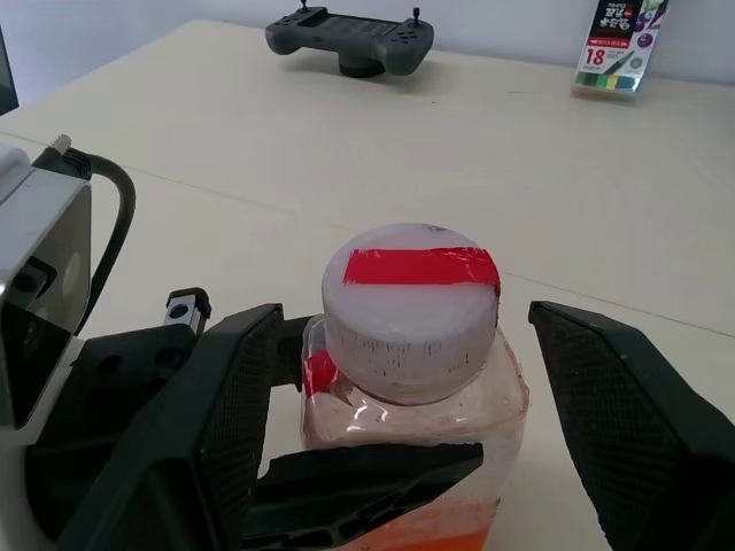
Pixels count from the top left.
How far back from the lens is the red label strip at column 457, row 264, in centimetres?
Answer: That's 9.7 cm.
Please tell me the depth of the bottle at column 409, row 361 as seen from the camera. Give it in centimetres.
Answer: Looks like 9.0 cm.
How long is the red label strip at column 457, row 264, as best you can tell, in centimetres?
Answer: I make the red label strip at column 457, row 264 about 3.2 cm.
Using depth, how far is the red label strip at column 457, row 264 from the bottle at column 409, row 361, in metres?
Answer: Roughly 0.023 m.
